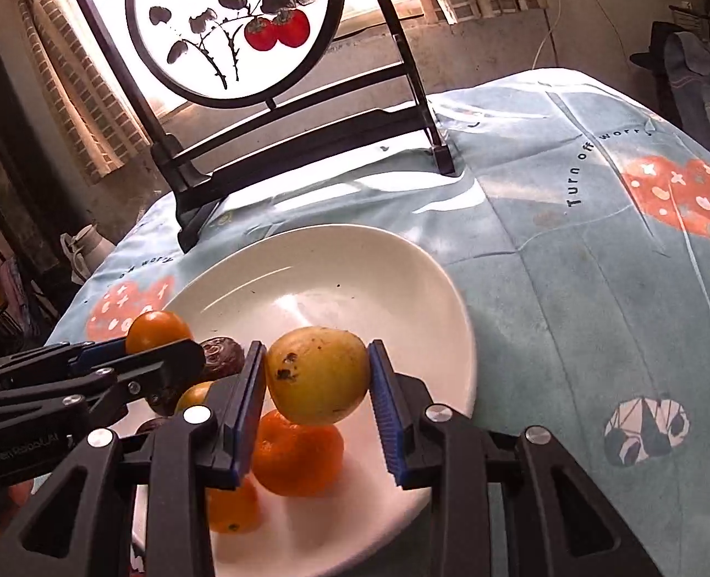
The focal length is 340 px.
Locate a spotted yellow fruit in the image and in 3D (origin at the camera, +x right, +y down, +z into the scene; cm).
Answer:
(318, 373), at (-1.1, 2.6, 10.0)

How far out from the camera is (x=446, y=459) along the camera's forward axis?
0.216ft

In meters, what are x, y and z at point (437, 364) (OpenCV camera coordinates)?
(0.043, 0.040, 0.170)

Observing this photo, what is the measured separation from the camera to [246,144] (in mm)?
993

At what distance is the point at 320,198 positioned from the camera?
35.7 cm

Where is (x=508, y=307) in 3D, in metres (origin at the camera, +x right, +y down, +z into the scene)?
(0.092, 0.012, 0.187)

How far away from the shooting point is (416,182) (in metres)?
0.333

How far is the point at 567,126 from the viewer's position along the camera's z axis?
0.284 meters

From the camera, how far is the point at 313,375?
0.100 meters

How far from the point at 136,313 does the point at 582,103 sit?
0.599 meters

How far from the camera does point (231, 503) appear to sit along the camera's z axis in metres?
0.126

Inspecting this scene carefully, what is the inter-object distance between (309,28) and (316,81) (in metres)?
0.676

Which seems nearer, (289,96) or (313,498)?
(313,498)

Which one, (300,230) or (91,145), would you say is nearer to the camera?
(300,230)

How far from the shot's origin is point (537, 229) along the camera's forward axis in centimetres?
21.4

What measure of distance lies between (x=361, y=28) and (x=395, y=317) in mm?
903

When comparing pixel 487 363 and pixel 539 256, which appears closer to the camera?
pixel 487 363

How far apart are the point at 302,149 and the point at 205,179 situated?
0.594 feet
